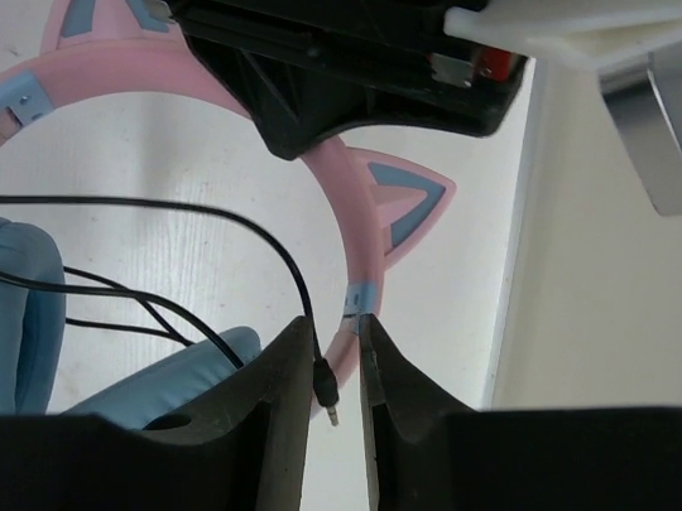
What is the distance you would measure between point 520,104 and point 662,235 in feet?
0.718

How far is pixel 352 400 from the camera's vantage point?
54.7 centimetres

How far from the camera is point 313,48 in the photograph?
12.3 cm

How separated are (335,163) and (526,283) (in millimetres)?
493

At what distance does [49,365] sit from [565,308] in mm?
542

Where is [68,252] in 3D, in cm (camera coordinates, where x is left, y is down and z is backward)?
(21.4, -0.2, -39.6)

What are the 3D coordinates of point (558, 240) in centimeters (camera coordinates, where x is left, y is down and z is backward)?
(-26.1, -1.8, -59.0)

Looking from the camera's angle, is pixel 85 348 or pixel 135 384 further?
pixel 85 348

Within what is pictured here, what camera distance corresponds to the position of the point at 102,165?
39.6 centimetres

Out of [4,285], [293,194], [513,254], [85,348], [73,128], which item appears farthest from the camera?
[513,254]

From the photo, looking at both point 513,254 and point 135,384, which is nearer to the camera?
point 135,384

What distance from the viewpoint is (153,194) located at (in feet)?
1.371

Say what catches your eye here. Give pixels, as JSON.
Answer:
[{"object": "black cable", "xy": [200, 207]}]

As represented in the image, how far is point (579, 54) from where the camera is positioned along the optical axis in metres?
0.092

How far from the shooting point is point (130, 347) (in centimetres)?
42.9

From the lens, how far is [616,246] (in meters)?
0.523

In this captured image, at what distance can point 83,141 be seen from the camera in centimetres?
38.8

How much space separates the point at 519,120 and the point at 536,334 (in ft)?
0.862
